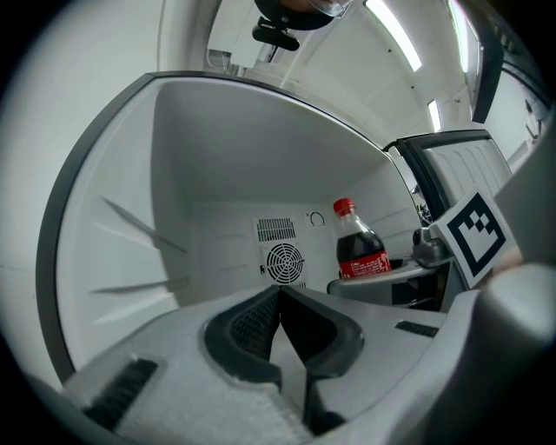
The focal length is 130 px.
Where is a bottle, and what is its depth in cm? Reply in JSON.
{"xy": [361, 255], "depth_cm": 12.9}
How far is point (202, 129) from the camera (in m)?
0.106
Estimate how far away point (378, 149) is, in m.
0.181
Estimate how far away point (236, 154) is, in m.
0.152
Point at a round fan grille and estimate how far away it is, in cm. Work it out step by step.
Location: (284, 262)
Endpoints: (271, 277), (298, 250)
Size in the image = √((298 − 271)² + (277 − 250)²) = 38 px
True size ≈ 8.0 cm
Depth = focal length × true size / size in the image = 130 × 8.0 / 38 = 27.4 cm
